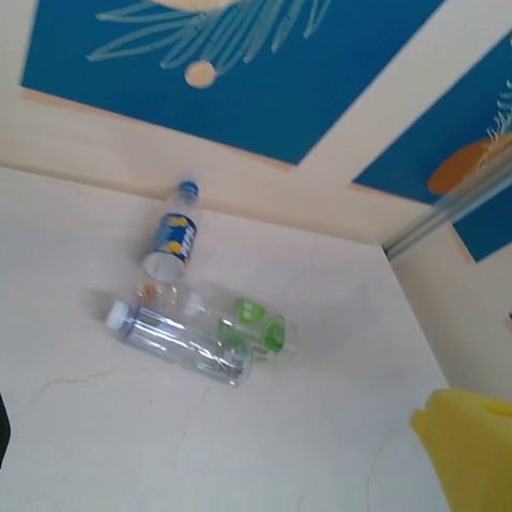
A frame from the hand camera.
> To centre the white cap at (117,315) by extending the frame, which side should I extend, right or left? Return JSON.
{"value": "left"}
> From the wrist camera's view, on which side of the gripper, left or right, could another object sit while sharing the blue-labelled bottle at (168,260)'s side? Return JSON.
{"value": "left"}
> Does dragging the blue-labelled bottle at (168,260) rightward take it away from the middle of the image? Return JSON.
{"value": "no"}
